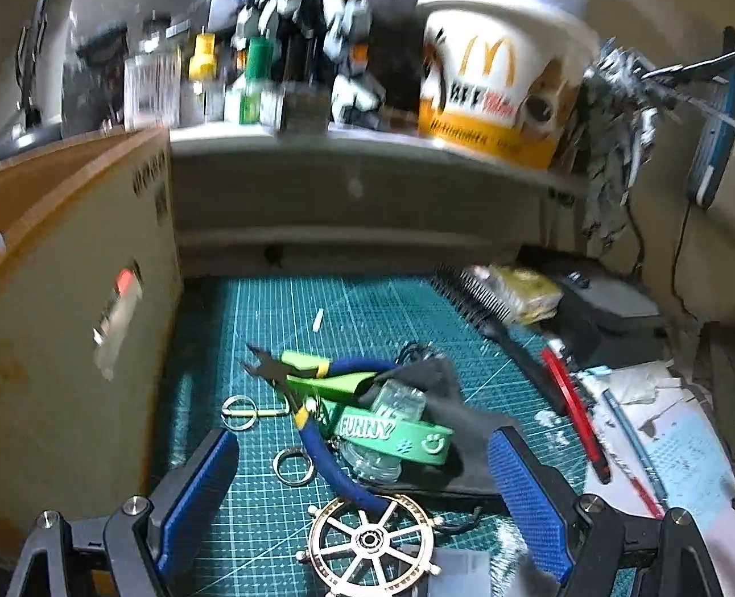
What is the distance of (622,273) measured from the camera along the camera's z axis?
37.1 centimetres

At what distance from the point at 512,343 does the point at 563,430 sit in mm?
93

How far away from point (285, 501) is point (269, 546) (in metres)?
0.028

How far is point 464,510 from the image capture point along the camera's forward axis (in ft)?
0.557

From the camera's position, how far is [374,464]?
16.3cm

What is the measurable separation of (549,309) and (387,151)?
0.711ft

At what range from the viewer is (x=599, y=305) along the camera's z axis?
0.287 meters

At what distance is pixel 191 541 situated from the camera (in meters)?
0.062

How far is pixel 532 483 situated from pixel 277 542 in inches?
5.30

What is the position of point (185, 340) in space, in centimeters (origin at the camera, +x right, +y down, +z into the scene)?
(-14.2, 3.0, 24.8)

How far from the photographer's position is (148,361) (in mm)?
189

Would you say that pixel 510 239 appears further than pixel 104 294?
Yes

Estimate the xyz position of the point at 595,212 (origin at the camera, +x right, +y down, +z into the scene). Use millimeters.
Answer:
(243, -99, 314)

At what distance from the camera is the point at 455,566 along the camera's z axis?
0.133 metres

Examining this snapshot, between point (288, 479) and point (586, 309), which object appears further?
point (586, 309)

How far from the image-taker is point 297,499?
0.165m

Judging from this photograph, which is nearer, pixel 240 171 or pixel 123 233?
pixel 123 233

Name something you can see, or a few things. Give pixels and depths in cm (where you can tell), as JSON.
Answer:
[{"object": "cardboard box", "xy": [34, 326]}, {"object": "green cutting mat", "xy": [263, 525], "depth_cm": 14.9}]
